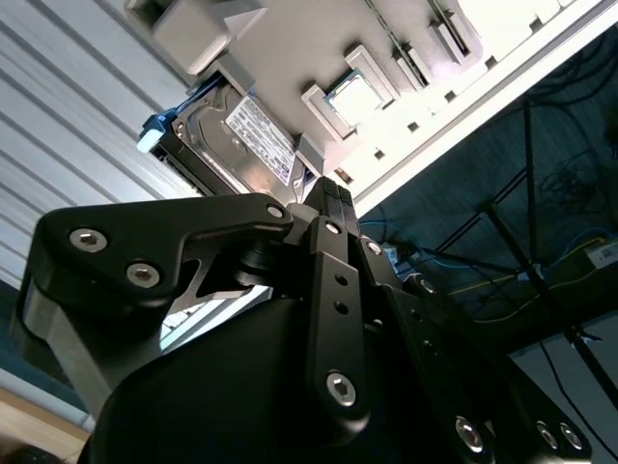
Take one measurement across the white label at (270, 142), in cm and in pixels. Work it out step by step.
Physical size ≈ 6.1 cm
Opposite edges: (237, 106), (292, 166)
Size in the image = √((292 − 237)² + (166 − 106)²) = 81 px
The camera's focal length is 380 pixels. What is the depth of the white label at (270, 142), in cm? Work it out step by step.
Depth = focal length × physical size ÷ size in the image = 380 × 6.1 ÷ 81 = 28.6 cm
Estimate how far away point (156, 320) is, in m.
0.074
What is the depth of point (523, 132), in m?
1.152
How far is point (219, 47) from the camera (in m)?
0.195
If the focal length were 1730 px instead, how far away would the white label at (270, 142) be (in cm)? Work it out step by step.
Depth = focal length × physical size ÷ size in the image = 1730 × 6.1 ÷ 81 = 130.3 cm
